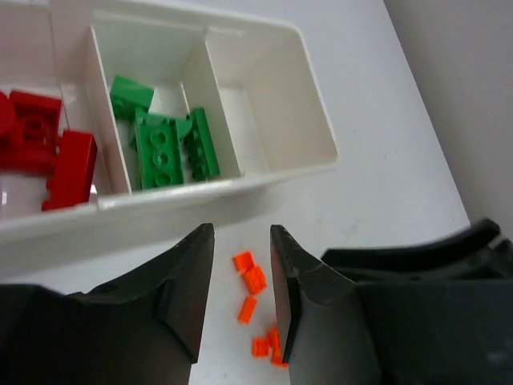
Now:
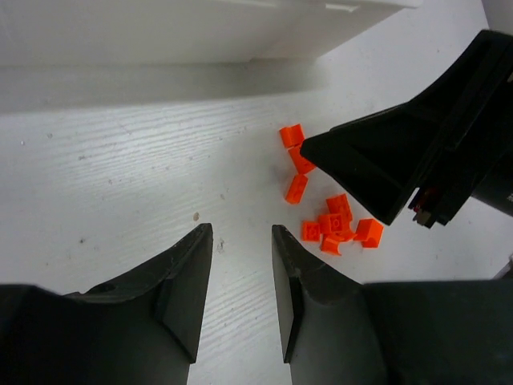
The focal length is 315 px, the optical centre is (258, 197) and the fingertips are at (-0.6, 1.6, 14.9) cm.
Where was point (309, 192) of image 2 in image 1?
[260, 309]
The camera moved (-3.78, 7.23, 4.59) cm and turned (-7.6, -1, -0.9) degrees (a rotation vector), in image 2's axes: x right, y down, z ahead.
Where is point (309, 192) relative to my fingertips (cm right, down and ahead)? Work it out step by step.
Match in image 1: (260, 309)
Lens distortion: small
With the camera's turn undone = (260, 309) rotated by (7.6, 1, 0.9) degrees = (264, 264)
Disparity in y = 264 − 192 = 72 px
Pixels from centre = 264 − 197 = 67 px
Depth = (focal length × move down − pixels from centre × move ahead) / disparity = (315 × 7.23 − 67 × 4.59) / 72 = (2277.45 − 307.53) / 72 = 1969.92 / 72 = 27.4 cm
Right of the camera = (x − centre x) × depth / focal length = (309 − 258) × 27.4 / 315 = 4.4 cm
Down from the camera = (y − centre y) × depth / focal length = (192 − 197) × 27.4 / 315 = -0.4 cm
Offset = (right, down, depth) − fingertips = (4.4, -0.4, 27.4) − (-0.6, 1.6, 14.9) = (5.0, -2.0, 12.5) cm
Between the fingers? no
